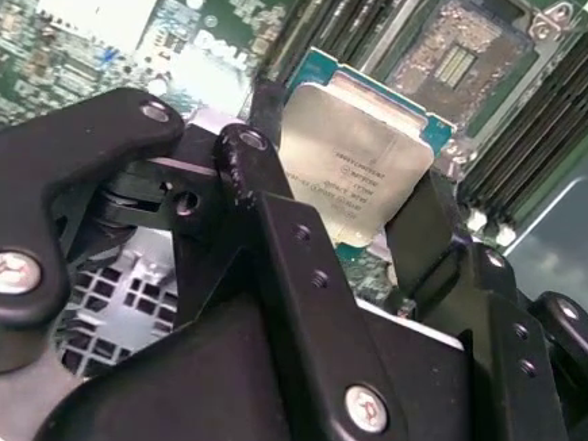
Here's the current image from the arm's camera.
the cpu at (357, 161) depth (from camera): 14.4 centimetres
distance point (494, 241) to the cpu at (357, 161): 19.7 centimetres
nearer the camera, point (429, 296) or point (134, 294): point (429, 296)
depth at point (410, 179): 14.6 centimetres
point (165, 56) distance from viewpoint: 25.2 centimetres
